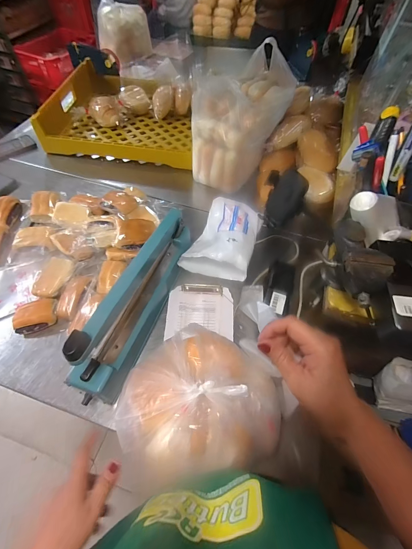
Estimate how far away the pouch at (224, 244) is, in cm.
69.4
